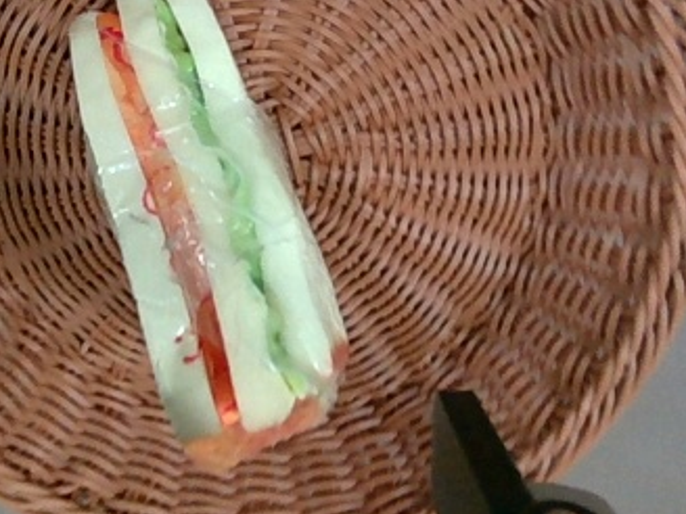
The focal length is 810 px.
**Question:** How much up or down, in gripper terms, separates the jaws' aim from the sandwich at [201, 228]? Report lengths in inches.
**Answer:** up 0.8 inches

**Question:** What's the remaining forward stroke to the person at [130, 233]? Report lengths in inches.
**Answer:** I'd need a view that shows the person, and this one doesn't.

**Question:** What is the depth value of the basket at [488, 49]? Report lengths in inches.
**Answer:** approx. 11.1 inches

